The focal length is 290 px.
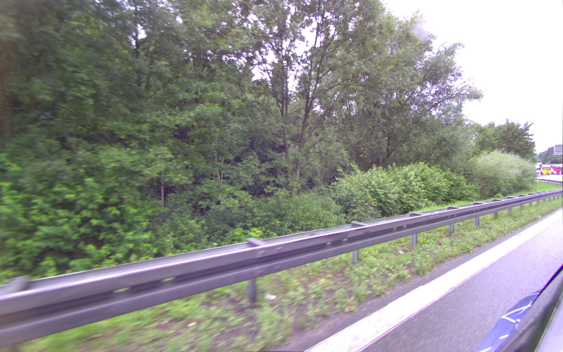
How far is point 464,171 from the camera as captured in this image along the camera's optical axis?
21.9 metres

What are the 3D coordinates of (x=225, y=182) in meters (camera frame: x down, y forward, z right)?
(0.29, 8.51, -1.52)

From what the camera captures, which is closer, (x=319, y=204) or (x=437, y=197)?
(x=319, y=204)

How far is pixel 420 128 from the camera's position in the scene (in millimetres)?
20435

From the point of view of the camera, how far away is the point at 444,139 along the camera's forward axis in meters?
21.0

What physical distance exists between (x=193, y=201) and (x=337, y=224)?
256 inches

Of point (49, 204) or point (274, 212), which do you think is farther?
point (274, 212)

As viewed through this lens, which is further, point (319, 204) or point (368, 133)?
point (368, 133)

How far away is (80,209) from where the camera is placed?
6.37 m

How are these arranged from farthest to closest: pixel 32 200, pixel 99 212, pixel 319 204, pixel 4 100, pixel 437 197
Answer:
pixel 437 197 > pixel 319 204 > pixel 4 100 > pixel 99 212 > pixel 32 200

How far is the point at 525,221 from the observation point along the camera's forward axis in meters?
8.92

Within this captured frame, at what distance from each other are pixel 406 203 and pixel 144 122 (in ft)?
43.3

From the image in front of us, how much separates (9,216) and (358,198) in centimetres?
1220

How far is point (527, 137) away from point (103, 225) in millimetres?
57271

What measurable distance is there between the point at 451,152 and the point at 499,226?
14.1 metres

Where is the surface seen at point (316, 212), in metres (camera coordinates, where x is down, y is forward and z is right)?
(1.51, 11.41, 1.53)

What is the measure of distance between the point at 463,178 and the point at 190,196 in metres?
19.3

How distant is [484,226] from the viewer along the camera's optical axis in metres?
7.84

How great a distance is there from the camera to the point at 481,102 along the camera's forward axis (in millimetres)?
22207

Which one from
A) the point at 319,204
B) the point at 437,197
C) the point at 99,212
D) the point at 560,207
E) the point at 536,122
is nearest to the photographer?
the point at 99,212

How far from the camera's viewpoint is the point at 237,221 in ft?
31.1

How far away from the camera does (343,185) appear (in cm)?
1494

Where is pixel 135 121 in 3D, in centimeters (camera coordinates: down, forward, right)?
(-128, 762, -371)
